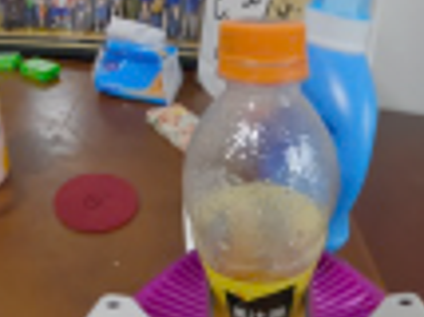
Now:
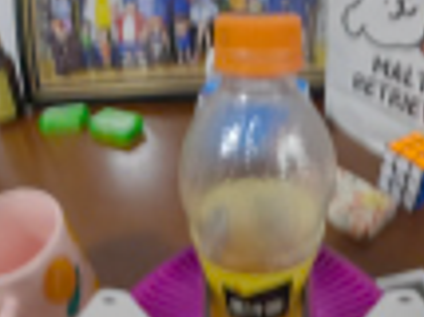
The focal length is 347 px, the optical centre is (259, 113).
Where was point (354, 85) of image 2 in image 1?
[215, 56]
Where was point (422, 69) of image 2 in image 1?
hidden
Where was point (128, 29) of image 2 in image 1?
out of view
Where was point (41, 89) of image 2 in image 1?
out of view
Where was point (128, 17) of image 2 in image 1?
out of view
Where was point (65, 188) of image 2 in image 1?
out of view
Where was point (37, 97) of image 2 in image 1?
out of view
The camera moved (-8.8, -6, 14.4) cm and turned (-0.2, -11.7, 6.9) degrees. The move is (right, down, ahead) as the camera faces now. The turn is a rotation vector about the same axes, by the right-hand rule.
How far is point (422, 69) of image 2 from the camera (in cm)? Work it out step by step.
In image 1: hidden, so can't triangulate
Depth by eye ≈ 34.4 cm
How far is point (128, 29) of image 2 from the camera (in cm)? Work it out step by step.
In image 1: out of view, so can't triangulate
Depth by eye ≈ 54.6 cm
